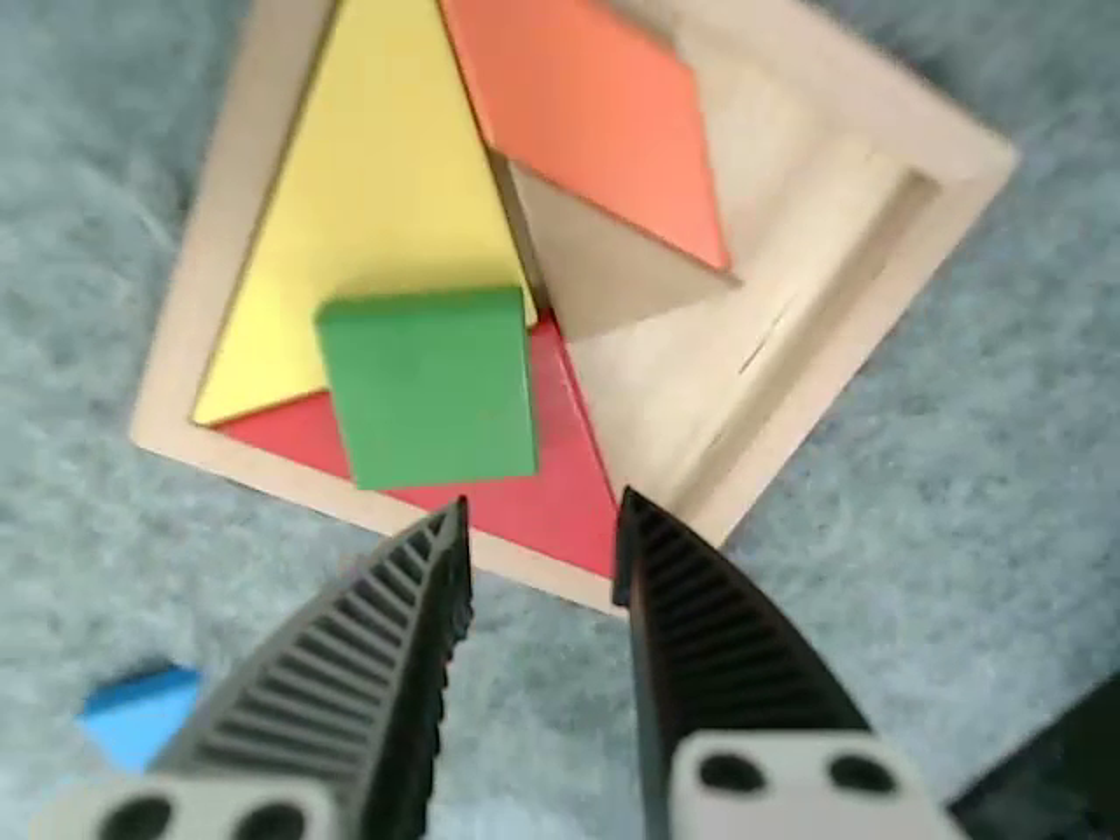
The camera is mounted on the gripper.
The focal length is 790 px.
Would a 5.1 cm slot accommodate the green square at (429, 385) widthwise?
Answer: yes
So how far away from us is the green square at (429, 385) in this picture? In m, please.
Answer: 0.133 m
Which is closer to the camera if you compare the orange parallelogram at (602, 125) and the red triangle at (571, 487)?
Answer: the orange parallelogram
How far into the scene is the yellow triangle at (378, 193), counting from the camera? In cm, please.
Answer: 11.7 cm
